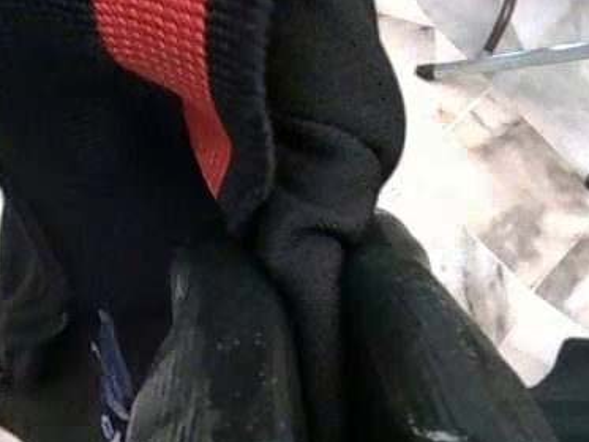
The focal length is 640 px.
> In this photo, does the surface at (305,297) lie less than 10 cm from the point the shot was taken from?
Yep.
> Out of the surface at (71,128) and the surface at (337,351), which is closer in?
The surface at (337,351), by the look of it.
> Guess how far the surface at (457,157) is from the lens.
It's about 115.6 cm away.
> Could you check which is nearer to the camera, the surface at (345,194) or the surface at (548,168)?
That's the surface at (345,194).
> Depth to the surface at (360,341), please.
The surface at (360,341) sits about 6.4 cm away.
